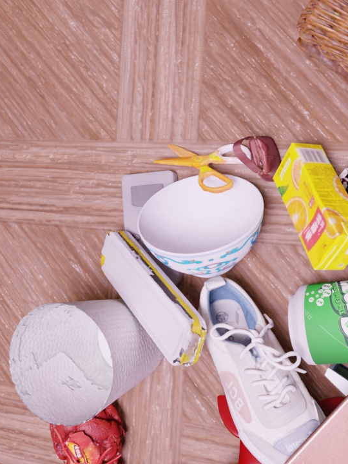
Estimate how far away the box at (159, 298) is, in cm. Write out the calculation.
Edge pixels: (106, 235), (198, 357)
Physical span across the line of sight ≈ 17.9 cm
Apparent span = √((198 - 106)² + (357 - 235)²) = 153 px
Focal length ≈ 590 px
Distance = focal length × physical span / apparent span = 590 × 17.9 / 153 = 69.0 cm
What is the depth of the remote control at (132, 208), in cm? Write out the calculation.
Edge pixels: (168, 170), (175, 283)
Physical span across the line of sight ≈ 14.5 cm
Apparent span = √((175 - 168)² + (283 - 170)²) = 113 px
Distance = focal length × physical span / apparent span = 590 × 14.5 / 113 = 75.7 cm
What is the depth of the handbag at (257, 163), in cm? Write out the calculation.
Edge pixels: (234, 155), (279, 155)
Physical span across the line of sight ≈ 4.9 cm
Apparent span = 279 - 234 = 45 px
Distance = focal length × physical span / apparent span = 590 × 4.9 / 45 = 64.2 cm
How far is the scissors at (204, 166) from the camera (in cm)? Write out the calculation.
Edge pixels: (153, 162), (242, 162)
Physical span across the line of sight ≈ 10.8 cm
Apparent span = 242 - 153 = 89 px
Distance = focal length × physical span / apparent span = 590 × 10.8 / 89 = 71.6 cm
